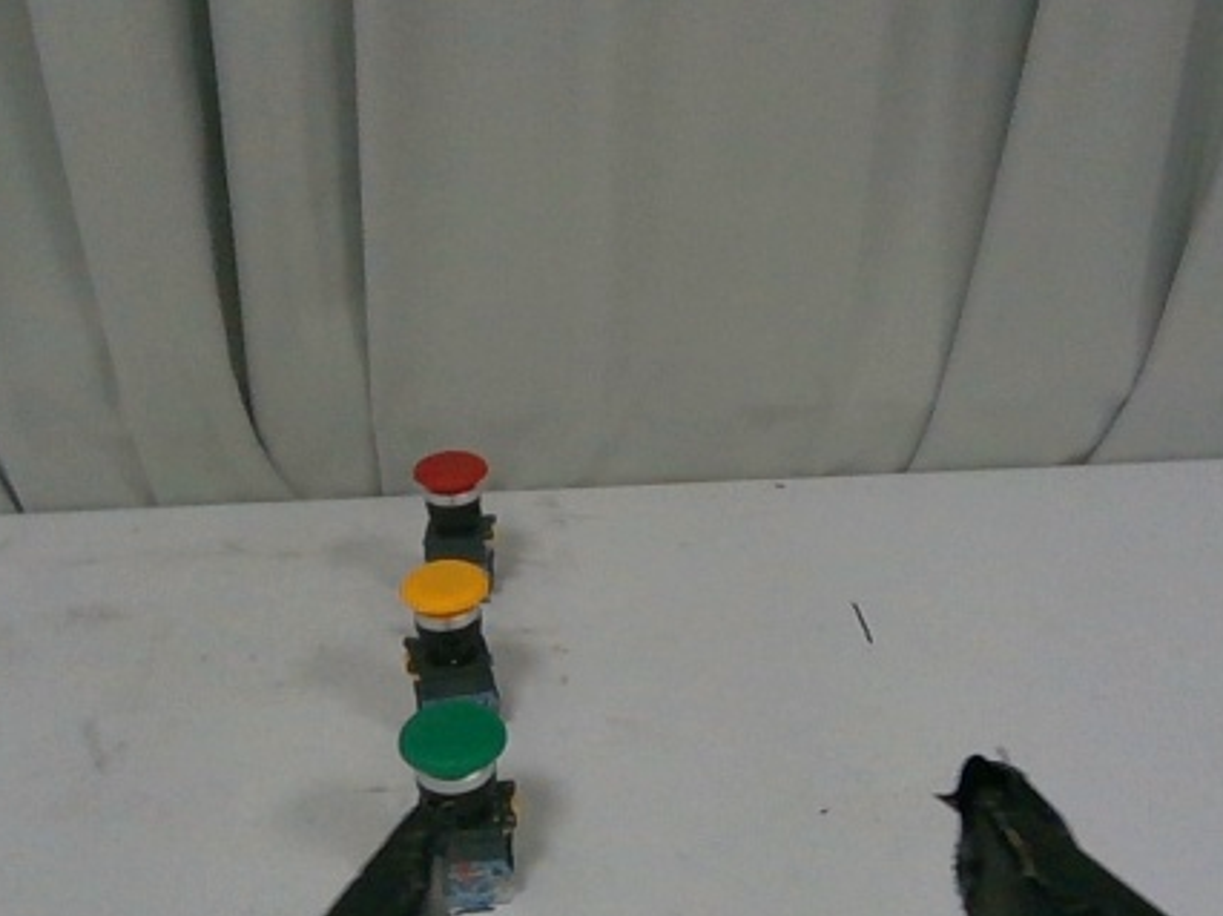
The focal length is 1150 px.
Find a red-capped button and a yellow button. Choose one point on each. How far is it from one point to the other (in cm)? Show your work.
Red-capped button: pixel (449, 475), depth ≈ 57.8 cm
Yellow button: pixel (440, 590), depth ≈ 48.1 cm
Gap in the image plane ≈ 5.6 cm
Depth gap = 57.8 - 48.1 = 9.7 cm
Straight-line distance = √(gap in the image plane² + depth gap²) = √(5.6² + 9.7²) = 11.2 cm
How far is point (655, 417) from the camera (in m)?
0.68
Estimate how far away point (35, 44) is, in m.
0.55
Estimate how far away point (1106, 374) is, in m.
0.67
